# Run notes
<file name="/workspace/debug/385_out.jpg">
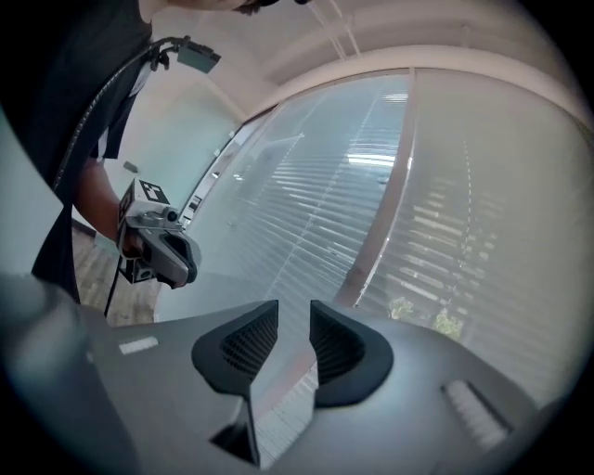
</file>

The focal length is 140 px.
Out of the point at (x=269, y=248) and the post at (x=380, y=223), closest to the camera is the post at (x=380, y=223).
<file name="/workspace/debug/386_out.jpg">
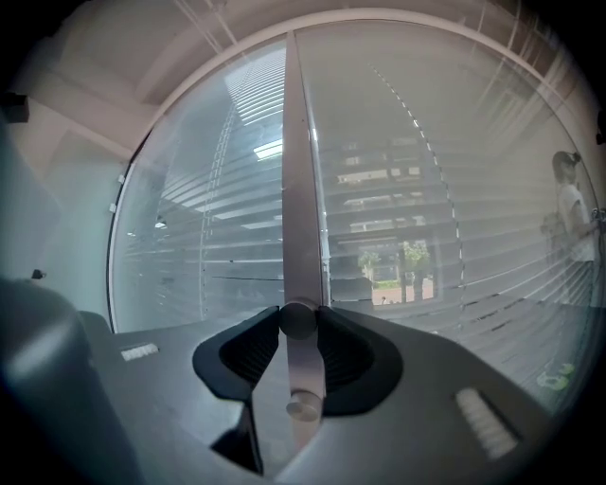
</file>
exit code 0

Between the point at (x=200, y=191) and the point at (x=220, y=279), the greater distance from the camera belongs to the point at (x=200, y=191).
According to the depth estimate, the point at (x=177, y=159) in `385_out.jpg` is 121.3cm from the camera.
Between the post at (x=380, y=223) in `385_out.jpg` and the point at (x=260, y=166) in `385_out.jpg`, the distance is 61.1cm.
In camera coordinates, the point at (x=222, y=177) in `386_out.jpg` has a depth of 21.0cm.
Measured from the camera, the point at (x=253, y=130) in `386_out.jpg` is 20.5cm away.
